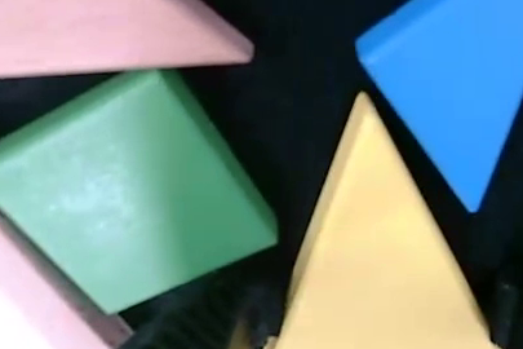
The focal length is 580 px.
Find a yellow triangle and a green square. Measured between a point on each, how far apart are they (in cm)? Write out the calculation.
Yellow triangle: pixel (367, 279), depth ~ 10.5 cm
Green square: pixel (119, 189), depth ~ 8.8 cm
Gap in the image plane ~ 4.2 cm
Depth gap = 10.5 - 8.8 = 1.7 cm
Distance = sqrt(gap in the image plane**2 + depth gap**2) = sqrt(4.2**2 + 1.7**2) = 4.5 cm
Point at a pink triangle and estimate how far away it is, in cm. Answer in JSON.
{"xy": [62, 14], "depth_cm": 7.3}
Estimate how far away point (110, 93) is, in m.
0.079
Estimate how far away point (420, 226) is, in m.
0.099
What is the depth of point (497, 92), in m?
0.081
